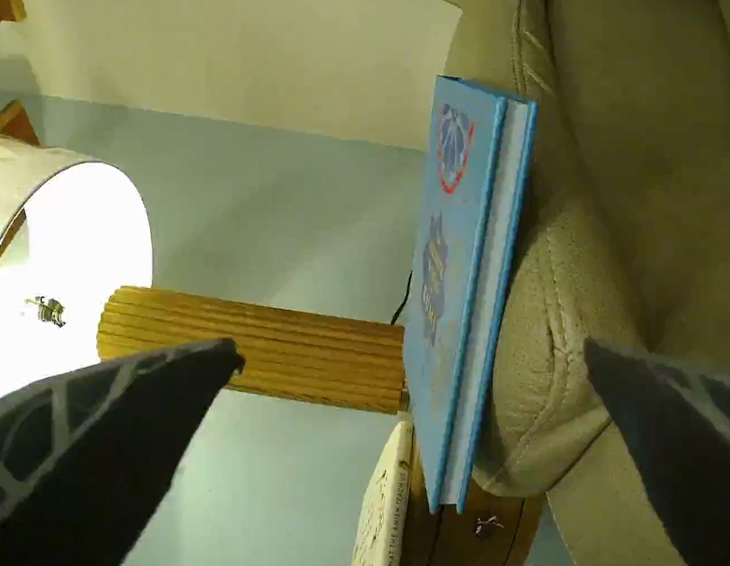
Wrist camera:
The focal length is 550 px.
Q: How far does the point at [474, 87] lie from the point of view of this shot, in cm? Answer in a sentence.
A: The distance between the lens and the point at [474, 87] is 24.8 cm.
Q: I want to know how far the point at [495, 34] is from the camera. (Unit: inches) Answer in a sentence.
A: The distance from the camera to the point at [495, 34] is 13.5 in.
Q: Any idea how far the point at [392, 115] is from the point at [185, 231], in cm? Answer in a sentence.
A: The direct distance between the point at [392, 115] and the point at [185, 231] works out to 61.4 cm.
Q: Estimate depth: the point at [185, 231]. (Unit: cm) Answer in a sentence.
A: From the lens, the point at [185, 231] is about 133.4 cm away.
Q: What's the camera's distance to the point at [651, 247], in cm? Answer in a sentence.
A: In camera coordinates, the point at [651, 247] has a depth of 24.7 cm.
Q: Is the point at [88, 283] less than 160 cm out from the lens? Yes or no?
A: Yes
